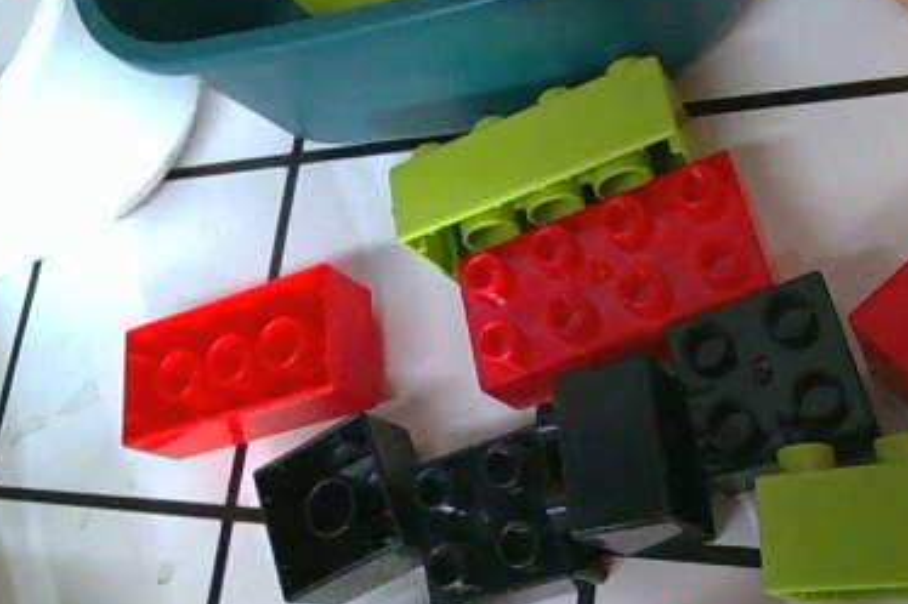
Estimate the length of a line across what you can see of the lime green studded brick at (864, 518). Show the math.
Real size ≈ 2.0 cm
Edges: (860, 467), (871, 597)
Apparent size = √((871 − 860)² + (597 − 467)²) = 130 px
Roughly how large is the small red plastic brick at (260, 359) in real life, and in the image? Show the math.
Real size ≈ 6.8 cm
Edges: (124, 395), (377, 329)
Apparent size = √((377 − 124)² + (395 − 329)²) = 261 px
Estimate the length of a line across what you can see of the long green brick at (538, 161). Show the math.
Real size ≈ 6.4 cm
Edges: (397, 229), (676, 97)
Apparent size = √((676 − 397)² + (229 − 97)²) = 309 px
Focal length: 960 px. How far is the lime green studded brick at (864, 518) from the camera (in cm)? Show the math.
Depth = focal length × real size ÷ apparent size = 960 × 2.0 ÷ 130 = 14.8 cm
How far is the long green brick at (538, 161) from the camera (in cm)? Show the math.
Depth = focal length × real size ÷ apparent size = 960 × 6.4 ÷ 309 = 19.9 cm
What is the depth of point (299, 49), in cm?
18.9
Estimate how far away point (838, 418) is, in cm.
16.7
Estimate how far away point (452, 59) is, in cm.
19.3
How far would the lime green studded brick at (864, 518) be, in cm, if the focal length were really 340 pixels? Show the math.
Depth = focal length × real size ÷ apparent size = 340 × 2.0 ÷ 130 = 5.2 cm
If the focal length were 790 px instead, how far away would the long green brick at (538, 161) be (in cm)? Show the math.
Depth = focal length × real size ÷ apparent size = 790 × 6.4 ÷ 309 = 16.4 cm
